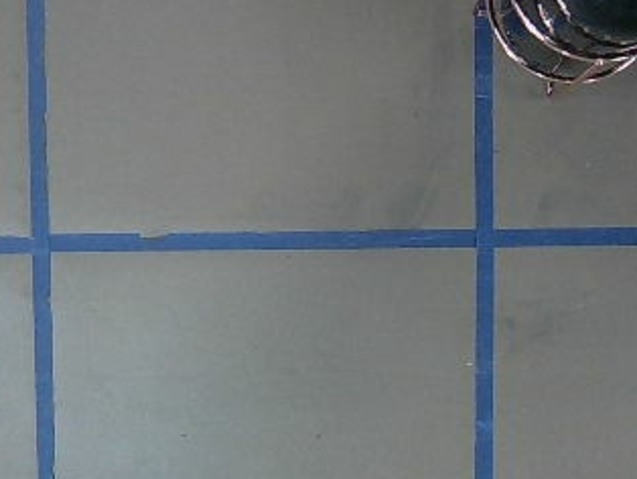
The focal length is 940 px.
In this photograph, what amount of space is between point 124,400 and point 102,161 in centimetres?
13.3

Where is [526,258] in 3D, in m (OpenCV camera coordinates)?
(0.114, 0.011, 0.511)

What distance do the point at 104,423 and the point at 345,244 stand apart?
16.8cm

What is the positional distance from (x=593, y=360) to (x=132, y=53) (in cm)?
30.3

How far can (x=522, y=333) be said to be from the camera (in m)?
0.511

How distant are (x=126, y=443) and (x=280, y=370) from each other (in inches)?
3.77

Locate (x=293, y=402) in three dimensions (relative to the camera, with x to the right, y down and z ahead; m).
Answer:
(-0.014, 0.091, 0.519)

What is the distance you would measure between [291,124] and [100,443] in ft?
0.677

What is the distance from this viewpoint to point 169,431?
1.716ft

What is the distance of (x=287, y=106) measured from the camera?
51.8cm

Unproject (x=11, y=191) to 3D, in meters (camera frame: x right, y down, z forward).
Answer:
(-0.168, -0.026, 0.527)

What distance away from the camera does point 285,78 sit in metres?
0.518

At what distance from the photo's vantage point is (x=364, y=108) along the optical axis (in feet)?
1.691

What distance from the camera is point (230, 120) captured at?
1.705ft

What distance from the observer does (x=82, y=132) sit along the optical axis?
0.525 m

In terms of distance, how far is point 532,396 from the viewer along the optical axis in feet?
1.676

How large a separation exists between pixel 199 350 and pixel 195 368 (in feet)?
0.034

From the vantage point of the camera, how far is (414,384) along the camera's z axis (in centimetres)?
51.5
